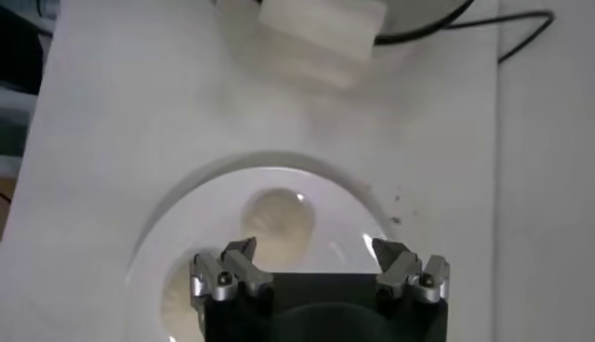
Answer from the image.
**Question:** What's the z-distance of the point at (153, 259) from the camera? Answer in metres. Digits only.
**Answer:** 0.329

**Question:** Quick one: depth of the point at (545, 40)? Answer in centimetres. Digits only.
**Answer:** 42.3

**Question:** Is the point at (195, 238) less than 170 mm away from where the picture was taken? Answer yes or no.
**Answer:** no

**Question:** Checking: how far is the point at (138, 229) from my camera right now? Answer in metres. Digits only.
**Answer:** 0.346

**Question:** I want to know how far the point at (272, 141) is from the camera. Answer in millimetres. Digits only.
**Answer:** 386

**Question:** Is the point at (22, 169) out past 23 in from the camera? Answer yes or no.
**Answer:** no

